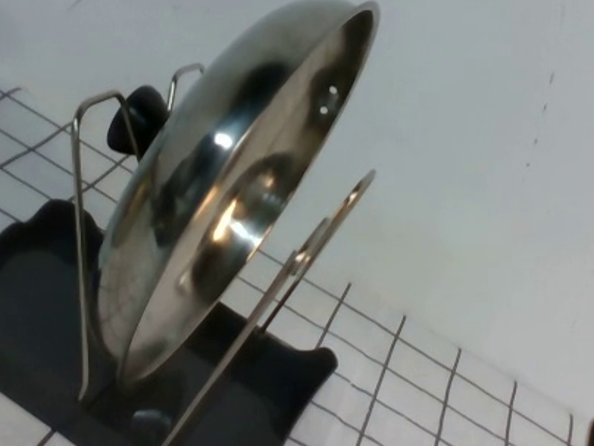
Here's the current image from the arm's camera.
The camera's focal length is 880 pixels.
Measured from the camera, pixel (524, 62) is 58.9 centimetres away.
Pixel (130, 432) has a depth from the camera of 46.0 centimetres.
The z-distance from the camera to pixel (327, 370) is 53.8 centimetres.
Pixel (512, 84) lies at roughly 59.7 centimetres from the camera.
The camera is separated from pixel (172, 442) by 46.5 centimetres.
